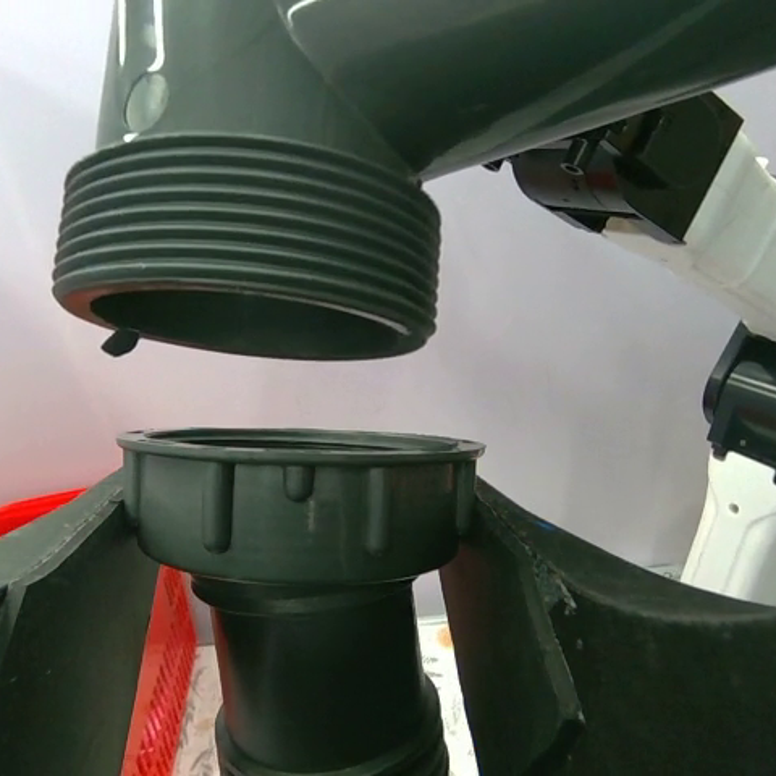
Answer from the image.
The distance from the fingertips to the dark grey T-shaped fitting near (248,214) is 8.1 cm.
